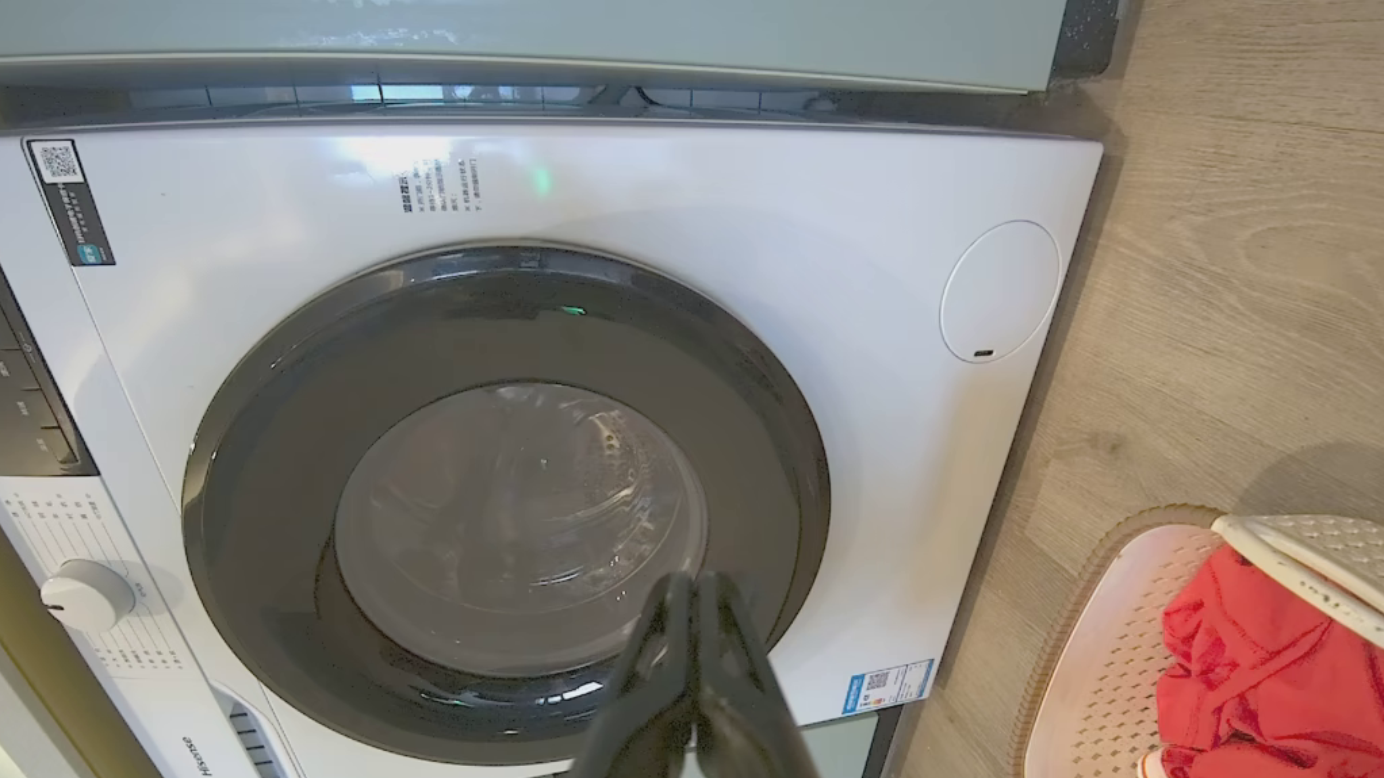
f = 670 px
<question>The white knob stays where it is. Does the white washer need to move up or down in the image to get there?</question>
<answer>down</answer>
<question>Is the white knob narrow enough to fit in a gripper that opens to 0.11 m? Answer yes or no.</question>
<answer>yes</answer>
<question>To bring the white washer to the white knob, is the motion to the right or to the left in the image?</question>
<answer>left</answer>
